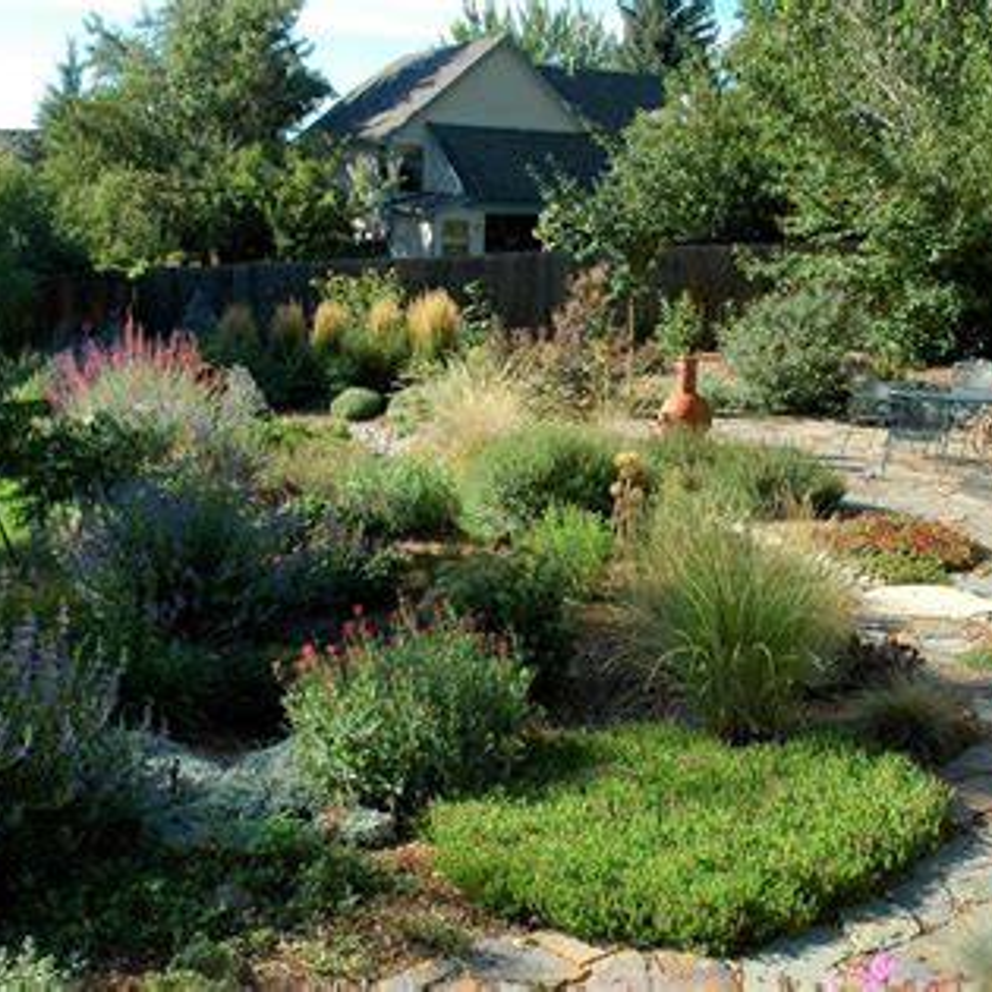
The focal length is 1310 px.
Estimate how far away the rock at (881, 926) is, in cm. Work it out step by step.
Edges: (848, 945), (918, 920)
True size ≈ 20.7 cm
Size in the image = √((918 - 848)² + (945 - 920)²) = 74 px
Depth = focal length × true size / size in the image = 1310 × 20.7 / 74 = 366.4 cm
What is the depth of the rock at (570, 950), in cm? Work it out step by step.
Edges: (531, 932), (605, 956)
True size ≈ 20.8 cm
Size in the image = √((605 - 531)² + (956 - 932)²) = 78 px
Depth = focal length × true size / size in the image = 1310 × 20.8 / 78 = 349.3 cm
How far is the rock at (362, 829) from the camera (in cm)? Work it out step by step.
Edges: (316, 818), (397, 835)
True size ≈ 25.9 cm
Size in the image = √((397 - 316)² + (835 - 818)²) = 83 px
Depth = focal length × true size / size in the image = 1310 × 25.9 / 83 = 408.8 cm
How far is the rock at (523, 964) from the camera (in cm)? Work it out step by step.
Edges: (468, 955), (580, 974)
True size ≈ 29.8 cm
Size in the image = √((580 - 468)² + (974 - 955)²) = 114 px
Depth = focal length × true size / size in the image = 1310 × 29.8 / 114 = 342.4 cm
